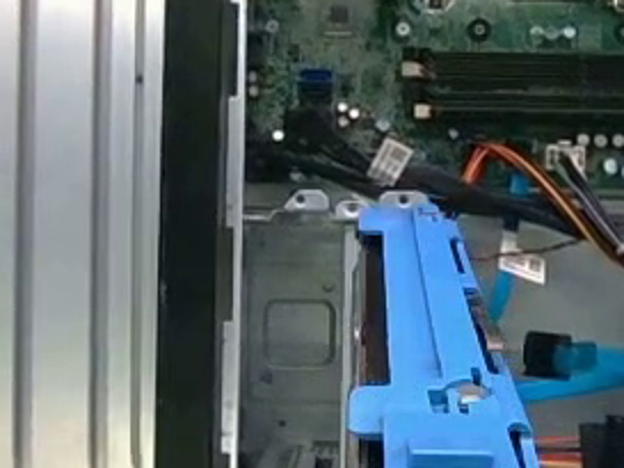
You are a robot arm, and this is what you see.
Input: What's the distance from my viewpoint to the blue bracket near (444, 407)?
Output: The camera is 13.6 centimeters from the blue bracket near (444, 407).
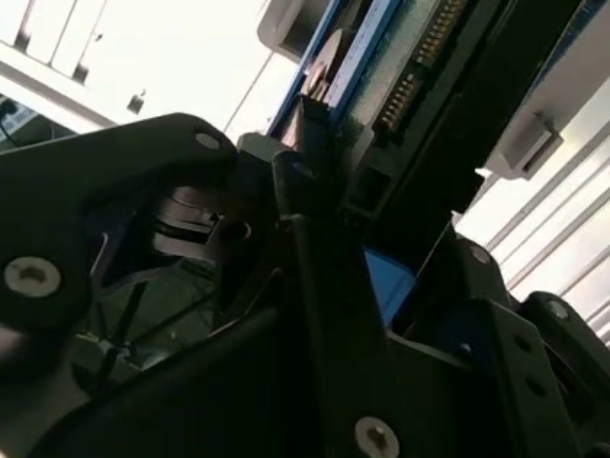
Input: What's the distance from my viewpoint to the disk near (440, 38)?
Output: The camera is 11.0 centimeters from the disk near (440, 38).
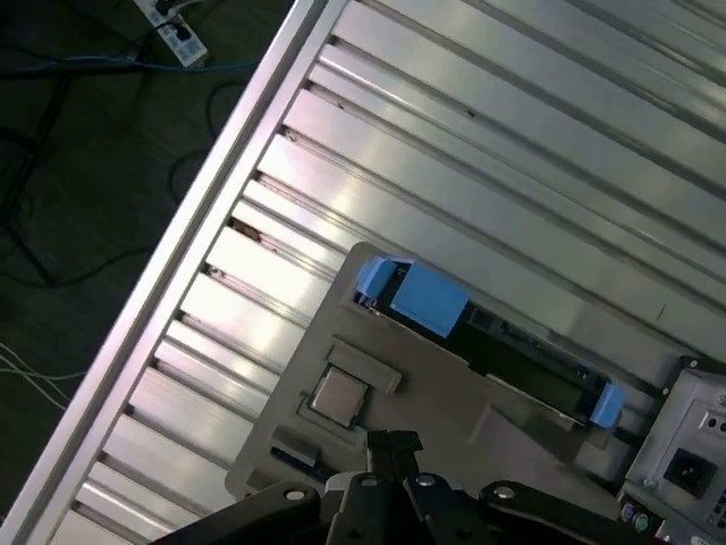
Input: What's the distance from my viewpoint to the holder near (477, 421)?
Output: The camera is 32.6 centimeters from the holder near (477, 421).
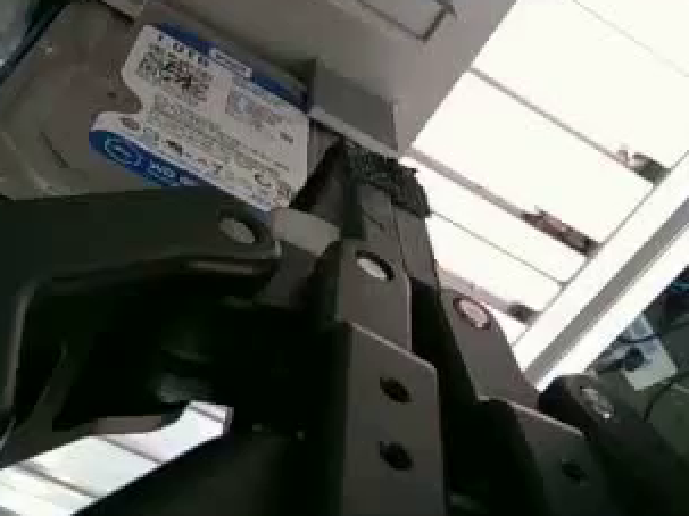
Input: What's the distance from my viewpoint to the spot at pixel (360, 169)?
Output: The camera is 16.3 centimeters from the spot at pixel (360, 169).
